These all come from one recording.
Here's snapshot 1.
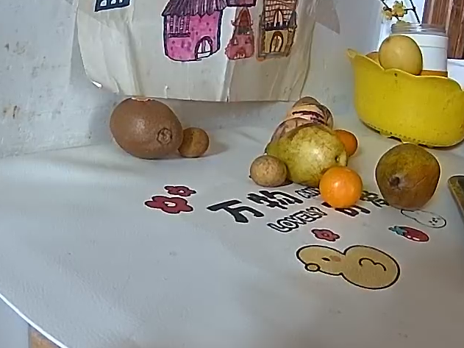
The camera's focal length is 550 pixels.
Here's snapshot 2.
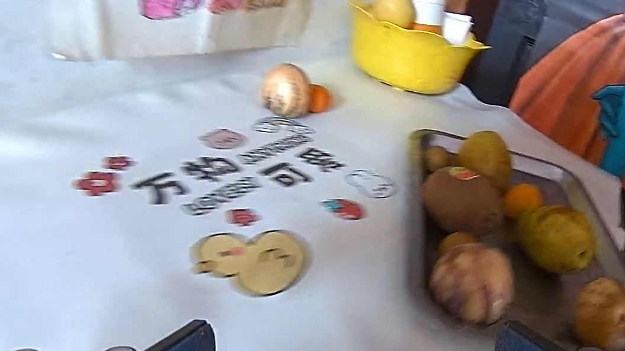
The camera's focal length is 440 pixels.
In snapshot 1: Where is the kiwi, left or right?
left
